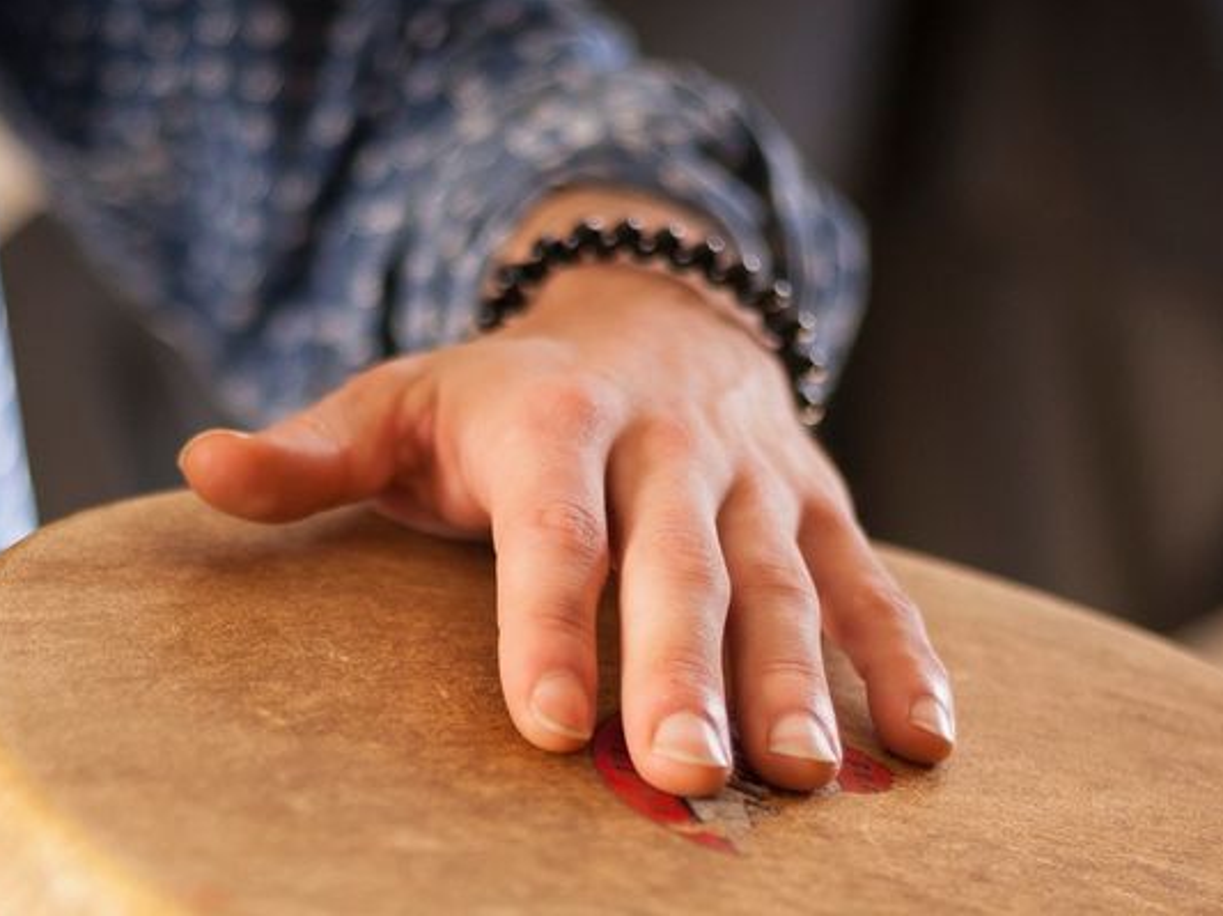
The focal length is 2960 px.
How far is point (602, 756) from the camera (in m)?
0.496
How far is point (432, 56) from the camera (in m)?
0.826
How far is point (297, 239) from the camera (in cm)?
84.2
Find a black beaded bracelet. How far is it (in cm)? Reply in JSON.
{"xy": [680, 267], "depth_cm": 68.8}
